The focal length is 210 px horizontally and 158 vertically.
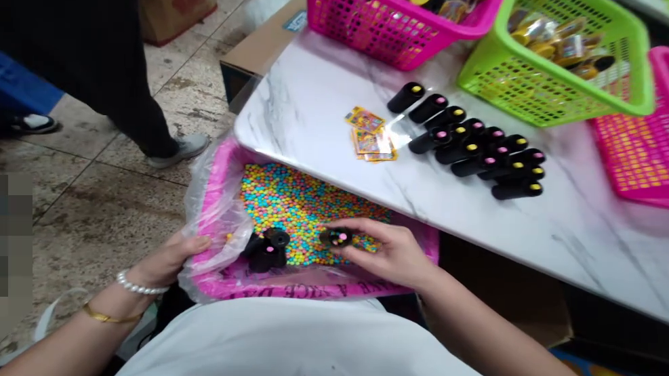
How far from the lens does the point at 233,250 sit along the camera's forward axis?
0.221 m

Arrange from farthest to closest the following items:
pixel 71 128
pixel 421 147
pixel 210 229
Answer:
pixel 71 128 > pixel 421 147 > pixel 210 229

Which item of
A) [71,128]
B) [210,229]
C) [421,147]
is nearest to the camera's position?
[210,229]

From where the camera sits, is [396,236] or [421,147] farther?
[421,147]

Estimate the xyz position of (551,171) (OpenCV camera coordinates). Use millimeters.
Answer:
(344, -32, 417)

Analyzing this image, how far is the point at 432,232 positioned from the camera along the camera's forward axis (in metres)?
0.376

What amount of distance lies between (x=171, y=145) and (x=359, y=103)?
712mm

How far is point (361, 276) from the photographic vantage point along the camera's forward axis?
1.017ft

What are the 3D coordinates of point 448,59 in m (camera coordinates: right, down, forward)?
(0.187, -0.288, 0.419)

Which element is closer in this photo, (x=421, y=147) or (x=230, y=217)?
(x=230, y=217)

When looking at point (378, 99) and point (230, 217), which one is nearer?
point (230, 217)

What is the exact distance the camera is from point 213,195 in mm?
224

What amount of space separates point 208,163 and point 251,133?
69mm

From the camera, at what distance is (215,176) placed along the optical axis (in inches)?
9.02

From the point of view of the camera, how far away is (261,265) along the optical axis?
26.7 cm

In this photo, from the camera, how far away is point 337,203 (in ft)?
1.237

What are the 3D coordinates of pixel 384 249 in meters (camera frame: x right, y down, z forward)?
(0.056, 0.096, 0.257)

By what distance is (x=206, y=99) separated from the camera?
95.9 centimetres

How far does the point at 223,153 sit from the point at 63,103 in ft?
3.816

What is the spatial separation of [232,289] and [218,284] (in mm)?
17

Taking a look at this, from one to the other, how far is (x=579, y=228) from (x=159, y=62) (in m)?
1.552

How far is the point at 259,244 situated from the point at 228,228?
6.8 cm

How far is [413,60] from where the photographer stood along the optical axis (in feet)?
1.119
